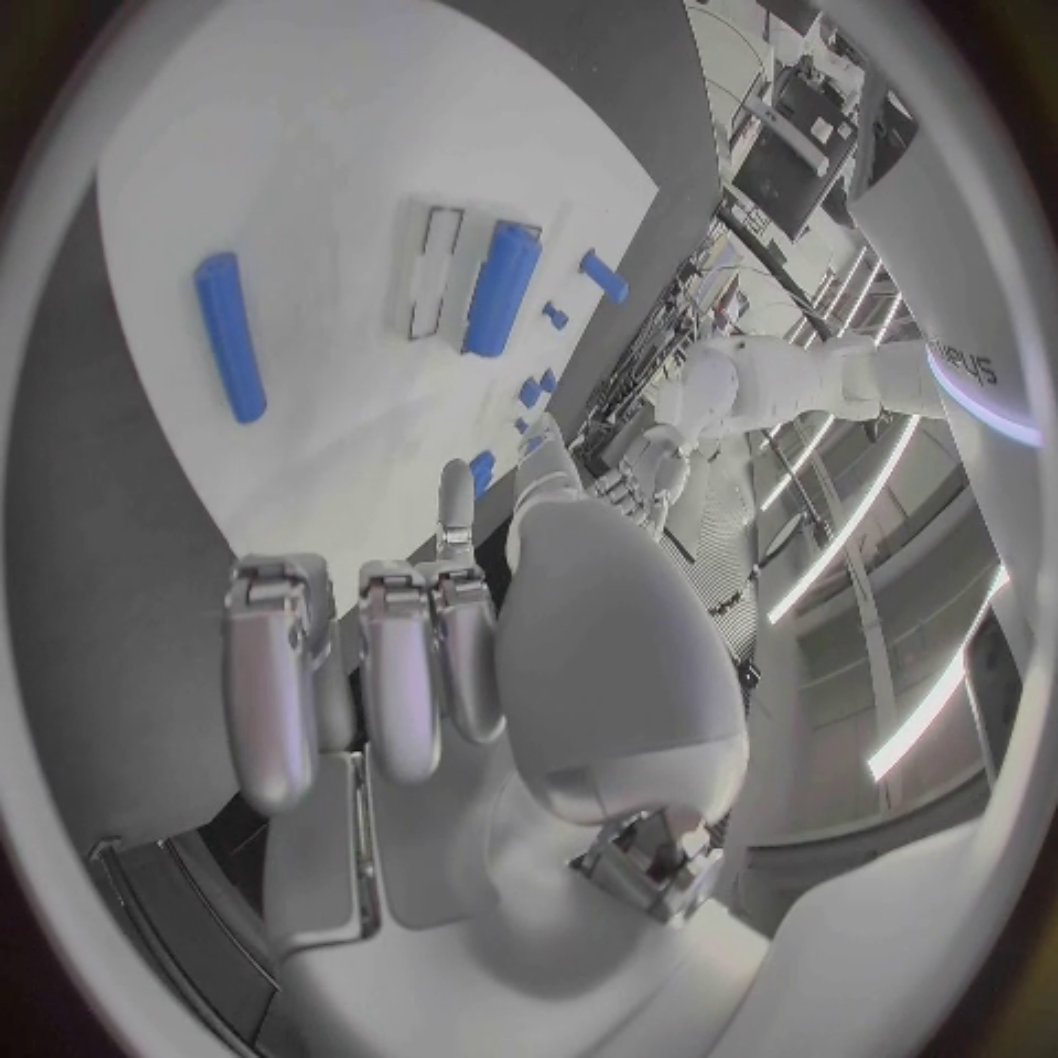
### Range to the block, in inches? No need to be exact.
5 in

